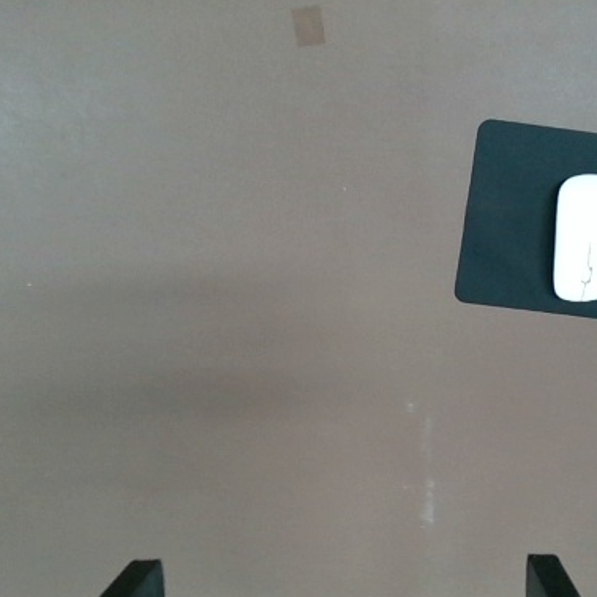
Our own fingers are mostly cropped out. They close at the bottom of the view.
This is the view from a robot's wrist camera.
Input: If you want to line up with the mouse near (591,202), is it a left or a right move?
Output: Right.
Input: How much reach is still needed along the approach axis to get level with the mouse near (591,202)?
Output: 37.8cm.
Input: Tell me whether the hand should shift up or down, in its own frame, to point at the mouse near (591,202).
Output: Up.
